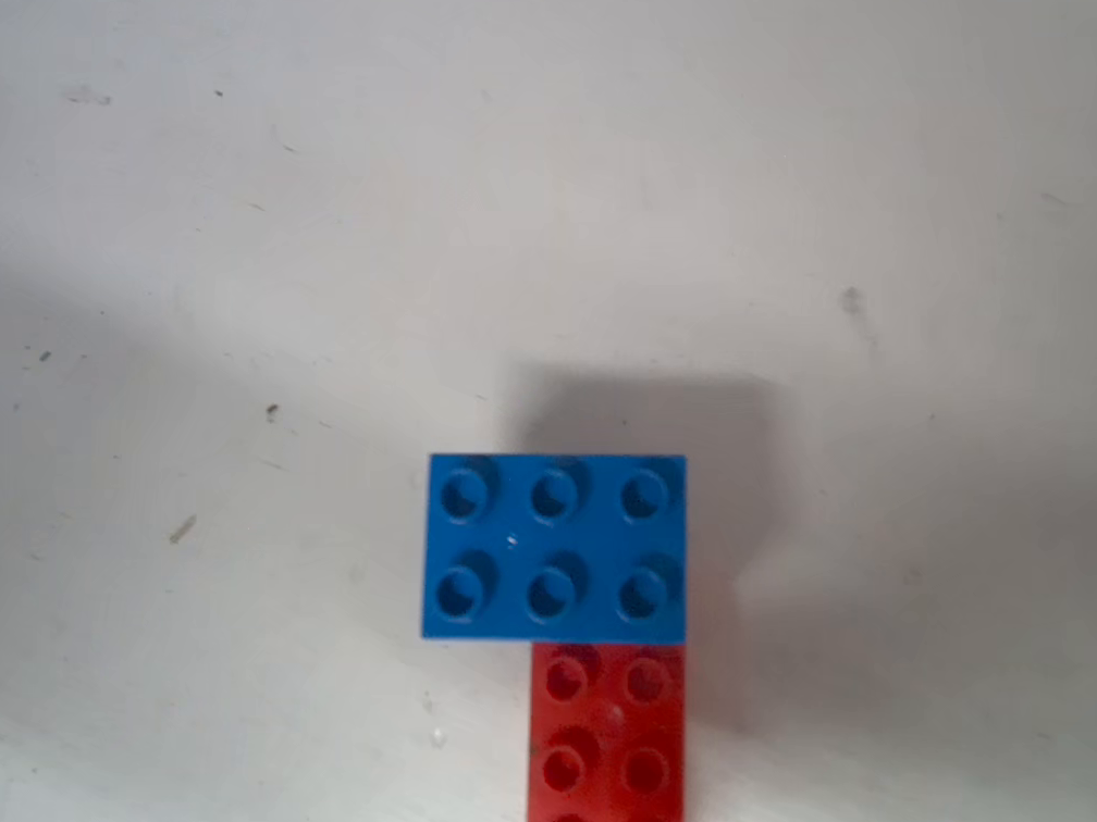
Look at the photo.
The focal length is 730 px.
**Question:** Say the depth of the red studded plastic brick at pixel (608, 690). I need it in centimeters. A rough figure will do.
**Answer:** 13 centimeters.

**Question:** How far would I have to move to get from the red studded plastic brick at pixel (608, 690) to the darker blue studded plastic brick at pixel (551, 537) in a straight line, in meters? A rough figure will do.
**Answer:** 0.03 meters.

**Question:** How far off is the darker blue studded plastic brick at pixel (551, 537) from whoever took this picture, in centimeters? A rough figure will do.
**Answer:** 12 centimeters.

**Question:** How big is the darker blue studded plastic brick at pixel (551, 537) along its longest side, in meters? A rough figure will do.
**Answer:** 0.04 meters.

